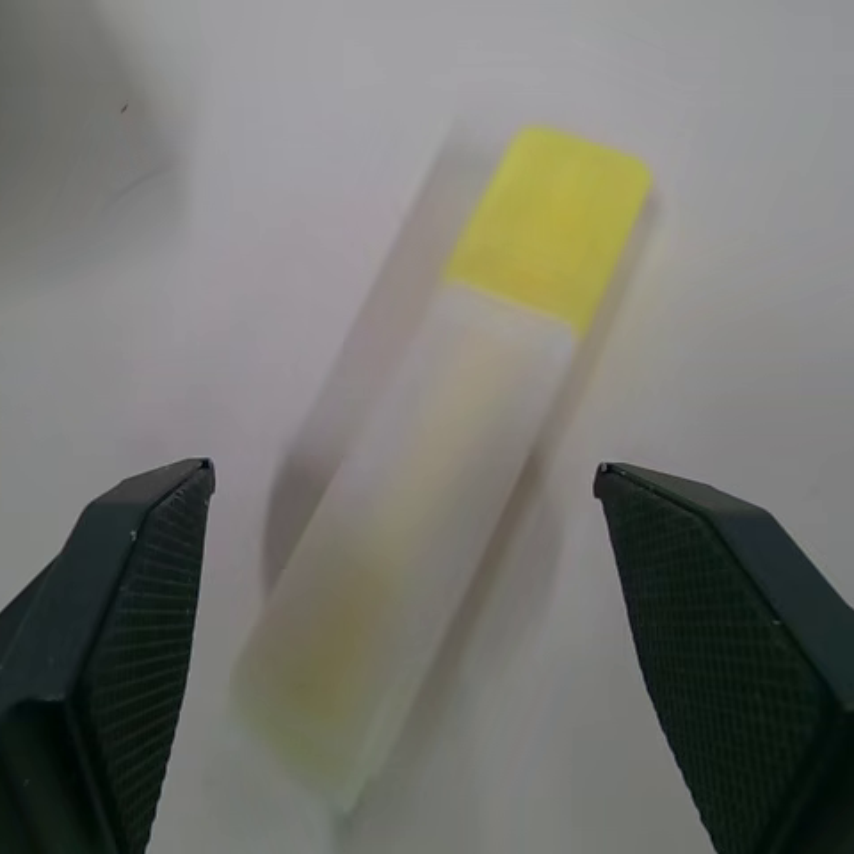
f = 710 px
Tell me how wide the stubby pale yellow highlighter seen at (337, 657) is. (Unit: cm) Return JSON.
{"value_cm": 2.4}
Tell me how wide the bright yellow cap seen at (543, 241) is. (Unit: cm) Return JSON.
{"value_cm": 2.4}
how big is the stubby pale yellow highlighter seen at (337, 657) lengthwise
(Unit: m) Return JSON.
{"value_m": 0.111}
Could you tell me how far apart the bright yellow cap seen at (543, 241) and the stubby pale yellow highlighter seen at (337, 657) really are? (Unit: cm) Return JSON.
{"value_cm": 7.3}
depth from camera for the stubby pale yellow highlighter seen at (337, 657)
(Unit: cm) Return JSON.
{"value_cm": 9.8}
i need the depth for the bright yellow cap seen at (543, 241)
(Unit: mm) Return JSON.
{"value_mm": 115}
